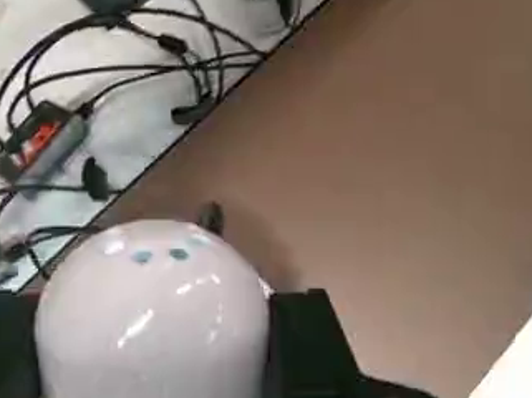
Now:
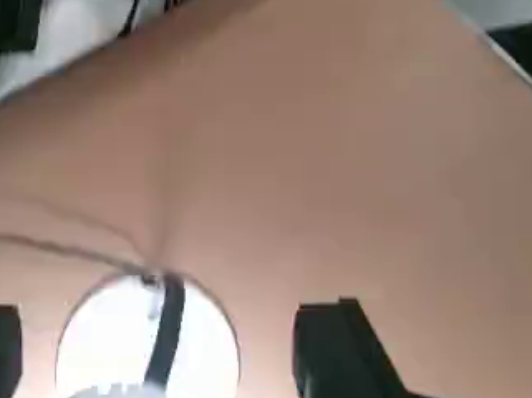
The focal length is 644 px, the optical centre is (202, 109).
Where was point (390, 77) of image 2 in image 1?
out of view
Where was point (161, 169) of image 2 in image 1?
[465, 44]
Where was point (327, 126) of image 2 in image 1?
out of view
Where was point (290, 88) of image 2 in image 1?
out of view
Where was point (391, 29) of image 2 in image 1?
out of view
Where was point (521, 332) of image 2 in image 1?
out of view
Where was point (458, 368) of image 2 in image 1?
out of view
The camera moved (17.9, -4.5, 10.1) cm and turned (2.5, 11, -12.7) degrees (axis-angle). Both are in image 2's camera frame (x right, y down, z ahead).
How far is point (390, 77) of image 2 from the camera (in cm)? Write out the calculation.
In image 1: out of view, so can't triangulate
Depth ≈ 66.1 cm
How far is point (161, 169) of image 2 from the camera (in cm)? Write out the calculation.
In image 1: (465, 44)
Lens distortion: small
Without the rotation = (465, 44) rotated by (-2.5, -11, 12.7) degrees = (334, 118)
Parallax in x = 334 − 161 = 173 px
Pixels from centre = 334 − 202 = 132 px
Depth = (focal length × move right − pixels from centre × move ahead) / parallax = (644 × 17.9 − 132 × 10.1) / 173 = (11527.6 − 1333.2) / 173 = 10194.4 / 173 = 58.9 cm
